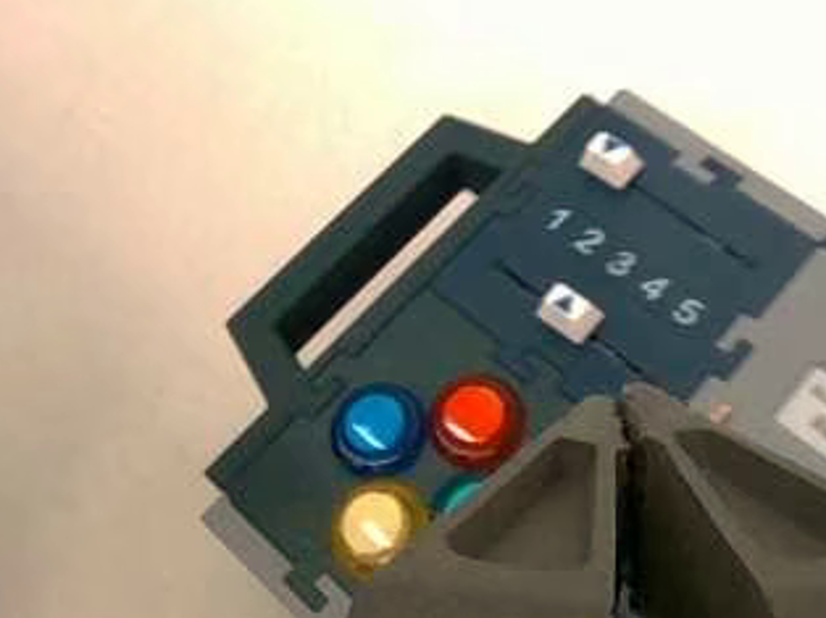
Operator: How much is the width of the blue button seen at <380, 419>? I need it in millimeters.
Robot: 29 millimeters
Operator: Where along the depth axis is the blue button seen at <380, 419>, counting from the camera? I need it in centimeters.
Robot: 36.9 centimeters
